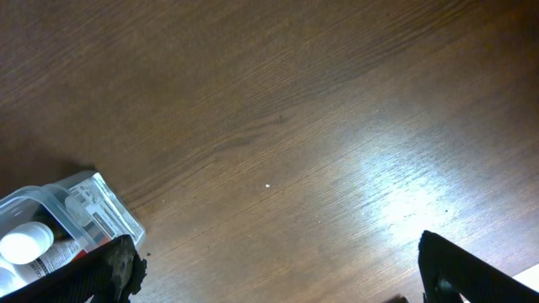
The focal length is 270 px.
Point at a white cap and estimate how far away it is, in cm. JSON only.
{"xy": [27, 241], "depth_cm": 22.1}
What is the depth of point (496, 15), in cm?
31.5
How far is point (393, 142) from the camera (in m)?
0.343
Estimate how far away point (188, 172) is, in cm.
33.5
